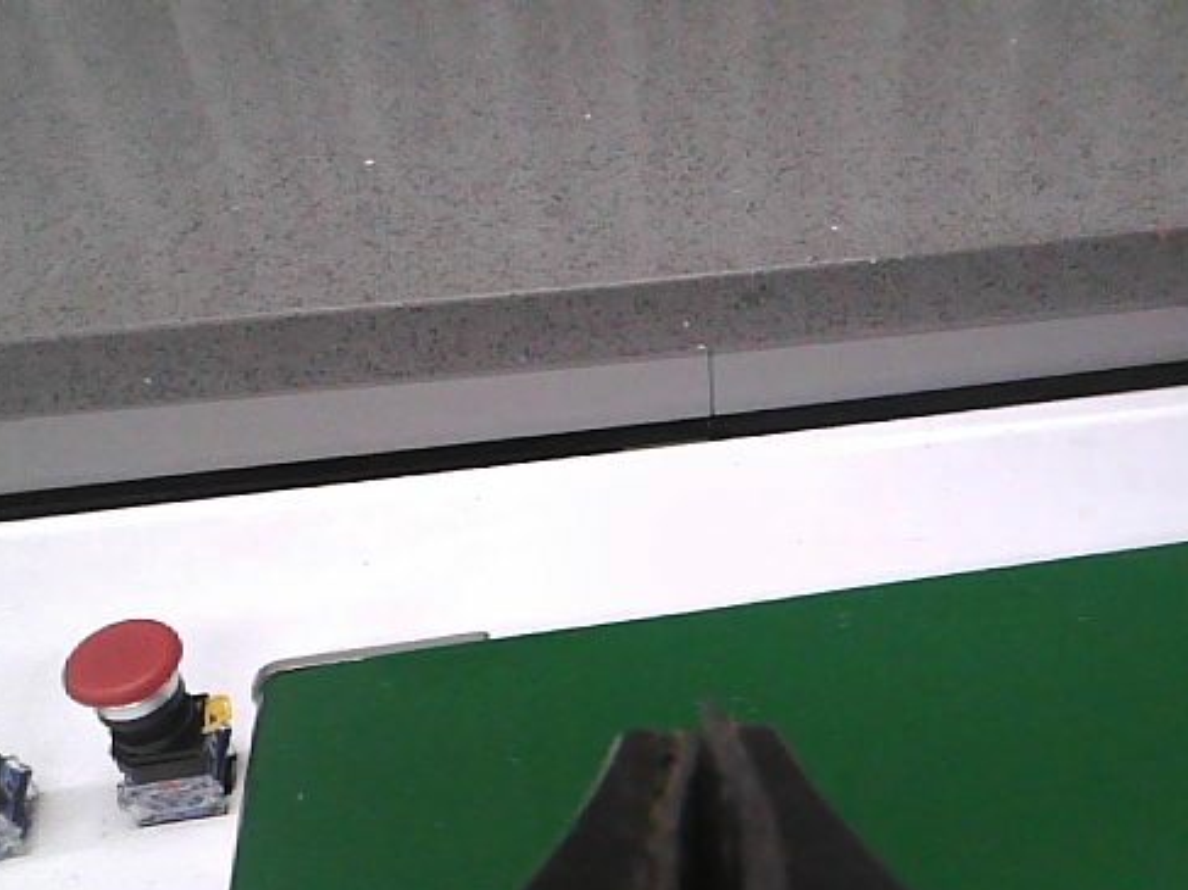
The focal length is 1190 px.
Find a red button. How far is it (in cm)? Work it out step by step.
Position in the image: (132, 683)
Edges: (67, 664), (179, 664)
Span in pixels = 179 - 67 = 112 px
Actual span ≈ 3.7 cm
Distance = focal length * actual span / span in pixels = 1190 * 3.7 / 112 = 39.3 cm
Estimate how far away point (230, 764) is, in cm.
45.7
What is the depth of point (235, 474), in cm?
59.1
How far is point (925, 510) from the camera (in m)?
0.56
